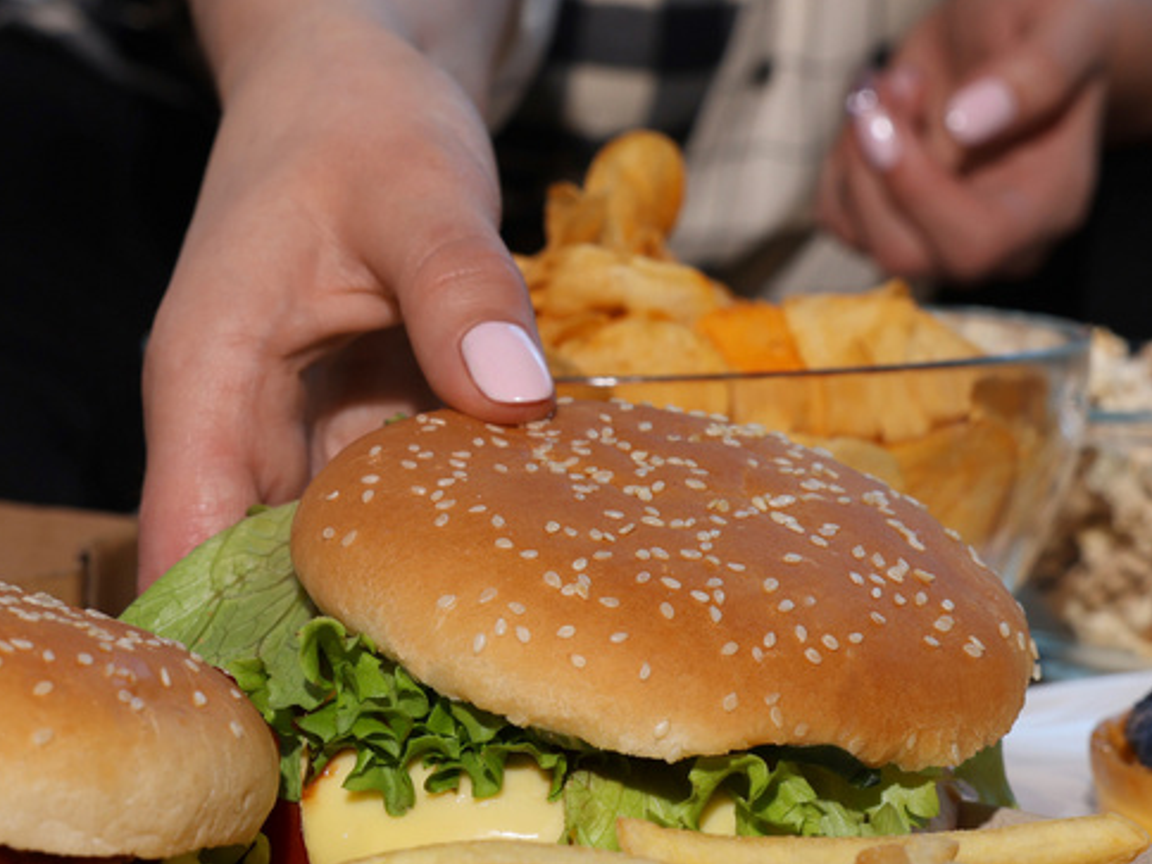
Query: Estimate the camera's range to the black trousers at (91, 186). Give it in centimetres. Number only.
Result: 93.1
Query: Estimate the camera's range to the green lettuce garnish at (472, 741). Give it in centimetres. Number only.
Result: 46.2
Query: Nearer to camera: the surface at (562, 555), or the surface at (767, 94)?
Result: surface at (562, 555)
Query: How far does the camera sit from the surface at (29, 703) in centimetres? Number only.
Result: 40.9
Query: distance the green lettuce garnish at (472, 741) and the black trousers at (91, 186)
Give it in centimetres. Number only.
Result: 49.2
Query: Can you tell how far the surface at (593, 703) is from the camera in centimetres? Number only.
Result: 43.8
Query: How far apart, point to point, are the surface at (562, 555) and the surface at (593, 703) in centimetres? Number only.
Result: 2.6
